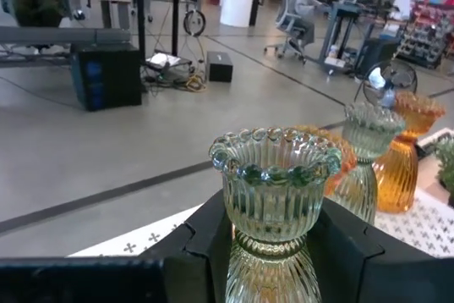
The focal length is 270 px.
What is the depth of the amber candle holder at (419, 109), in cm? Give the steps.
Physical size ≈ 10.1 cm
Opposite edges: (384, 211), (423, 95)
Size in the image = √((423 - 384)² + (211 - 95)²) = 122 px
Depth = focal length × physical size / size in the image = 270 × 10.1 / 122 = 22.4 cm
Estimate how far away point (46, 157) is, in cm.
168.6
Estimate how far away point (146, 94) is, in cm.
264.3
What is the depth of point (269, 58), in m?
4.302
